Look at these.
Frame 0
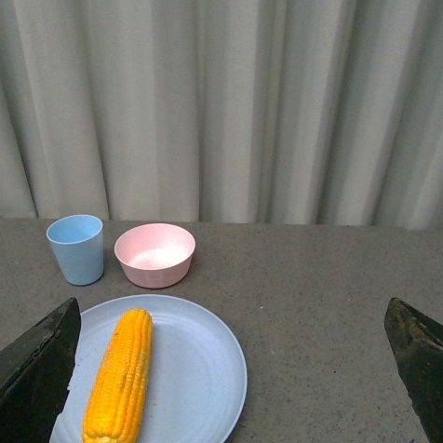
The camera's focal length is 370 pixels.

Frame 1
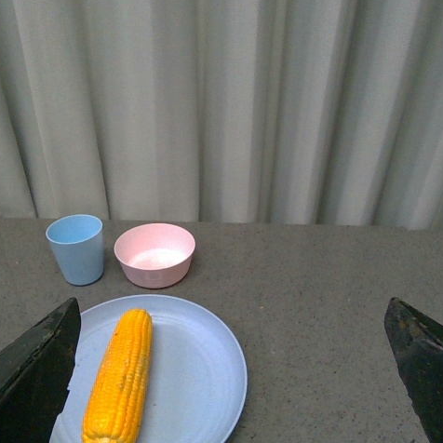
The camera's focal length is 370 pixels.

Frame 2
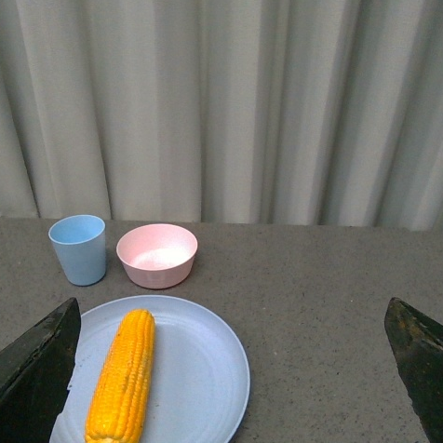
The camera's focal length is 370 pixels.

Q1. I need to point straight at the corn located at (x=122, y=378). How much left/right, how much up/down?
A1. Slide 3.0in to the left and 9.0in down.

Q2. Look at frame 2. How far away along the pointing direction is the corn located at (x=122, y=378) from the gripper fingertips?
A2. Roughly 6.0in ahead of the tips.

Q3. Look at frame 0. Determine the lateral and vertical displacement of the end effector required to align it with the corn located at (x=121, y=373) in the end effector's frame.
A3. 3.1in to the left and 9.1in down, roughly.

